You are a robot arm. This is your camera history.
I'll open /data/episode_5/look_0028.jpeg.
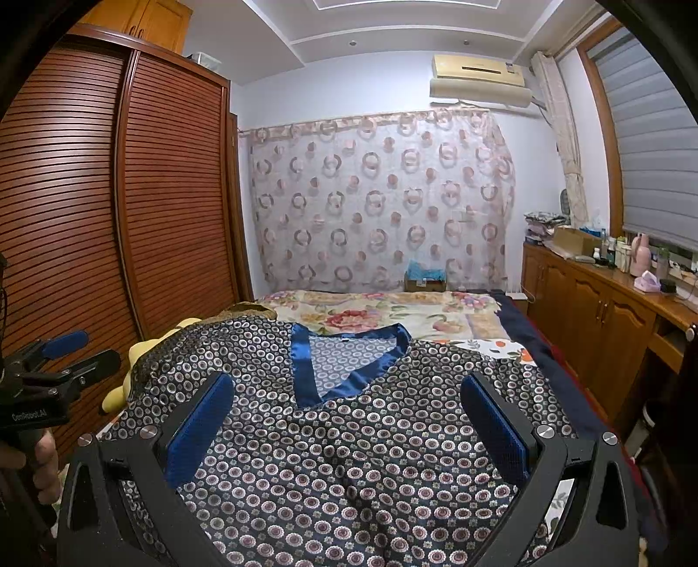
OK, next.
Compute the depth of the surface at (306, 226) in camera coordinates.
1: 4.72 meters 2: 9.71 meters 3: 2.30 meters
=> 3
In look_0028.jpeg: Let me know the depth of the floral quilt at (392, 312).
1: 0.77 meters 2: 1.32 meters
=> 2
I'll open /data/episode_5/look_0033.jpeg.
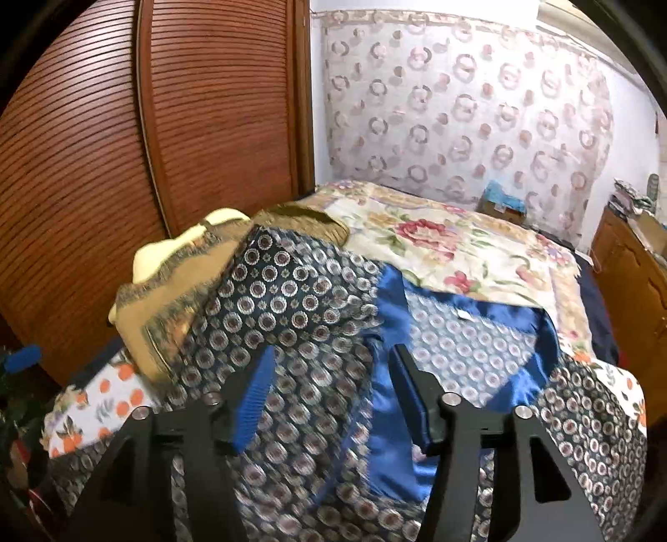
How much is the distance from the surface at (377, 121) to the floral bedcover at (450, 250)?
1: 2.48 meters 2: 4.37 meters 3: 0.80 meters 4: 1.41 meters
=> 4
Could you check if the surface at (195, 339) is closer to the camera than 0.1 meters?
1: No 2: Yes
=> 1
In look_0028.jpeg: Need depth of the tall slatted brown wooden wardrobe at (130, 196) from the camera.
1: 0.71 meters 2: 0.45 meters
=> 1
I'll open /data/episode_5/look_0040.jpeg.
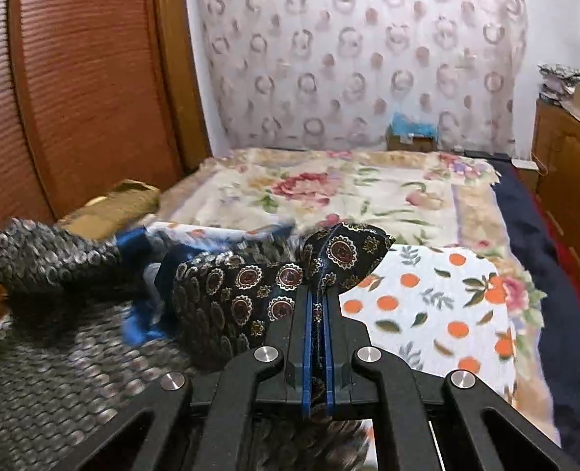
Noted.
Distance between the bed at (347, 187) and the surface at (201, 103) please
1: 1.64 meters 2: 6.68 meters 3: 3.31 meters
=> 1
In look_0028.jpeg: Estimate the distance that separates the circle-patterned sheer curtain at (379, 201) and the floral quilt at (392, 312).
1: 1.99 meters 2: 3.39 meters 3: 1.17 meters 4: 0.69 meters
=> 3
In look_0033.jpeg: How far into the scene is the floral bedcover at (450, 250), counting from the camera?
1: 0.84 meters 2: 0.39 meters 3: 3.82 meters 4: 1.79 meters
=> 1
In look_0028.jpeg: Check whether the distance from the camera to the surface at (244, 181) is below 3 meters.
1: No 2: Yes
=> 2
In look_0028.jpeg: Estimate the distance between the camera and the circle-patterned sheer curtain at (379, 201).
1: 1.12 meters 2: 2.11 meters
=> 2
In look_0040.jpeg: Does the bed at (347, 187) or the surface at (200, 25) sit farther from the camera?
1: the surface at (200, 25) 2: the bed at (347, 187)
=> 1
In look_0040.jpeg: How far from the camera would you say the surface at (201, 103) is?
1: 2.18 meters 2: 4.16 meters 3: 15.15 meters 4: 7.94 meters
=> 1
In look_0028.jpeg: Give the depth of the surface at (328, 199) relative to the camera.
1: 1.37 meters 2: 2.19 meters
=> 2
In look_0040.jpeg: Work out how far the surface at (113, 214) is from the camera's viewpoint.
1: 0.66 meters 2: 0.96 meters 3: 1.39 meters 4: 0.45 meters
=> 4
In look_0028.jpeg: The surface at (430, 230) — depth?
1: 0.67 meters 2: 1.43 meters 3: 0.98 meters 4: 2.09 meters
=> 4
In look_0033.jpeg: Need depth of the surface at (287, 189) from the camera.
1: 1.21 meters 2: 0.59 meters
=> 1
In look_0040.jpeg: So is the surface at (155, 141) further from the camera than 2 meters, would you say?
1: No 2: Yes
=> 1
